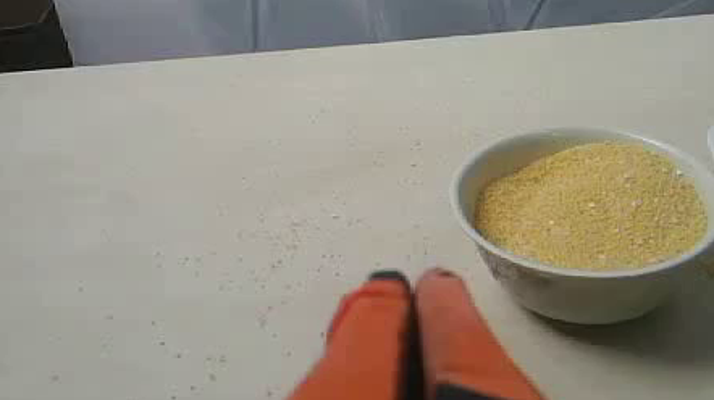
* **fingertip distance (the small white bowl at x=566, y=295):** 239 millimeters
